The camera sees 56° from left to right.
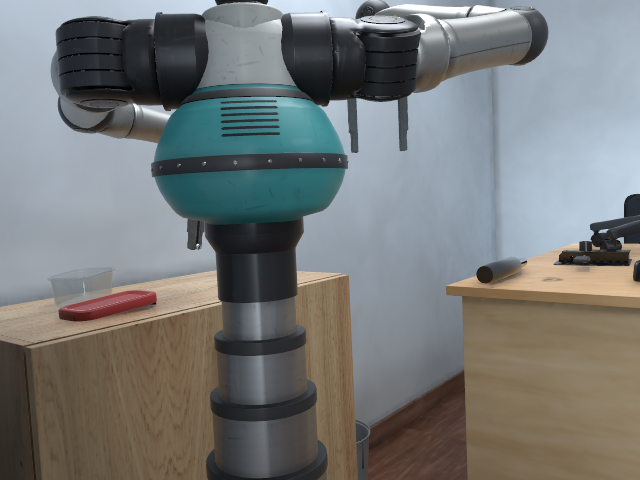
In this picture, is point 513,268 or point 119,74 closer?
point 119,74

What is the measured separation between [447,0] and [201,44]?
2475 mm

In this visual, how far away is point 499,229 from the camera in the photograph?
3372 mm

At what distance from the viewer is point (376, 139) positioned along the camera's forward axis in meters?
2.393

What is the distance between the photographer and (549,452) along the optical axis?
145.0cm

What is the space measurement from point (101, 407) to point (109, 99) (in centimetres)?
49.5

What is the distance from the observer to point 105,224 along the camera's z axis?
144.1 cm

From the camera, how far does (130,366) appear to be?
0.990 m

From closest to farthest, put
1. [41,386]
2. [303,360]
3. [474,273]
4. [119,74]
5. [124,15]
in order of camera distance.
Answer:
[119,74] < [303,360] < [41,386] < [124,15] < [474,273]

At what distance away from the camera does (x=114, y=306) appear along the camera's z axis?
1.066m

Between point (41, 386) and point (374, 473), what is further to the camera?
point (374, 473)

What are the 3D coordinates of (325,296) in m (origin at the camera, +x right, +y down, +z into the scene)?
(0.013, 0.133, 1.409)

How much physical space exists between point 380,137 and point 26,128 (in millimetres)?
1437

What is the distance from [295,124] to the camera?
2.232 feet

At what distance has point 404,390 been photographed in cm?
258.5

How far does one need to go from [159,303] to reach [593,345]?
964mm

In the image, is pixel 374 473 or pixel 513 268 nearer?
pixel 513 268

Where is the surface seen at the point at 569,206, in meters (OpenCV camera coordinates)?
(1.303, -0.175, 3.131)

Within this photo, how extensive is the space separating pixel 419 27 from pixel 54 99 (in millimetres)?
906

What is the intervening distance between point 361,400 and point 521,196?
1.595 m

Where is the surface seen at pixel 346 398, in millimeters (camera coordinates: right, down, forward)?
(65, 391, 1480)

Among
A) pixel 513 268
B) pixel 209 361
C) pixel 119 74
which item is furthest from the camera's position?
pixel 513 268

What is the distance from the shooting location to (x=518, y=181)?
3283mm
